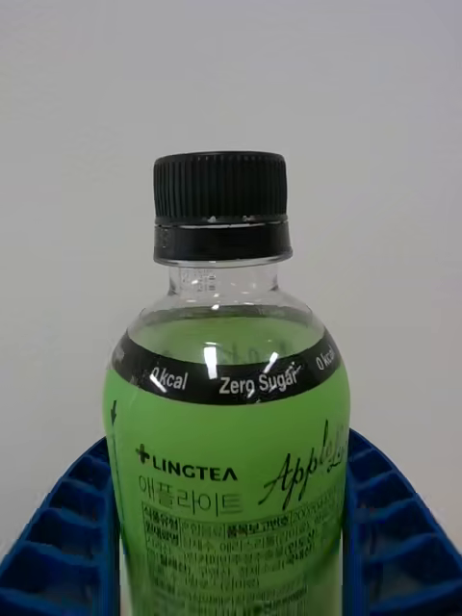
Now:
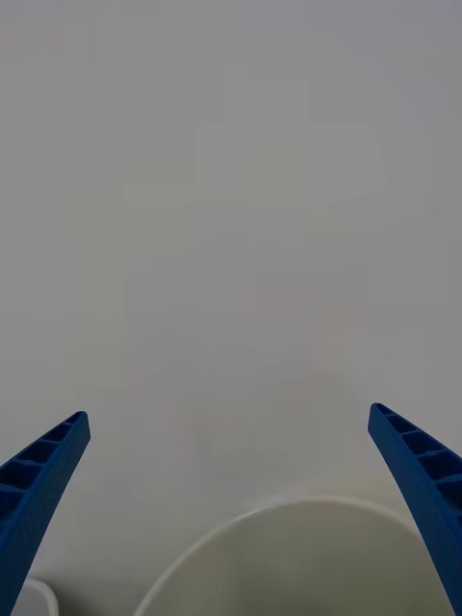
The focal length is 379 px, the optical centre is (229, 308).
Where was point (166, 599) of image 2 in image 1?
out of view
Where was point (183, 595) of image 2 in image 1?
out of view
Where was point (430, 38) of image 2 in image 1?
out of view
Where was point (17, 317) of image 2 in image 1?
out of view
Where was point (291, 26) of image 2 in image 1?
out of view
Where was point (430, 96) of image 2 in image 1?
out of view
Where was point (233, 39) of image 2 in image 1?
out of view
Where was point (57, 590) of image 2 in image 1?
out of view
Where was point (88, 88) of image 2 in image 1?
out of view
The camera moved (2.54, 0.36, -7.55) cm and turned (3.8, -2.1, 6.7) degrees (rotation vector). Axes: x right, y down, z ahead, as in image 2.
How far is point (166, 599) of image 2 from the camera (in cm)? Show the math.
Match in image 1: out of view, so can't triangulate
Estimated depth: about 26.2 cm
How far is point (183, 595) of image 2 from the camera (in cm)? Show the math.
Match in image 1: out of view, so can't triangulate
Estimated depth: about 26.8 cm
